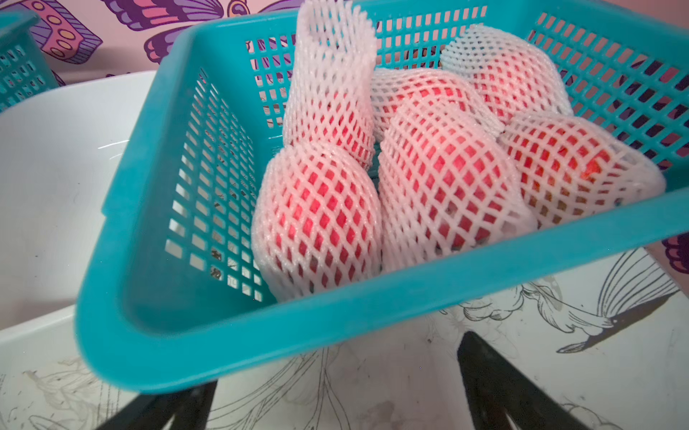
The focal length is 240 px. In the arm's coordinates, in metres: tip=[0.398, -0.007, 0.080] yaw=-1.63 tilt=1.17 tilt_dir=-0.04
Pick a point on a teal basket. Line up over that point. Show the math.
Teal basket: pixel (228, 61)
Going straight down, the gripper lands at: (340, 349)
Gap right in the picture: about -0.104 m
Gap up in the picture: about 0.220 m
Picture right, in the arm's axes = (cos(yaw), sin(yaw)) = (cos(-1.63), sin(-1.63)) = (-0.059, -0.998)
Picture up, in the arm's axes = (-sin(yaw), cos(yaw)) = (0.998, -0.059)
Move = gap right * picture right + gap up * picture up = -0.104 * (-0.059, -0.998) + 0.220 * (0.998, -0.059) = (0.226, 0.091) m
Goal = tip + move = (0.398, -0.007) + (0.226, 0.091) = (0.624, 0.084) m
Distance to move = sqrt(0.226^2 + 0.091^2) = 0.244 m
Lined up to begin with (within 0.02 m)? 0.244 >= 0.02, so no
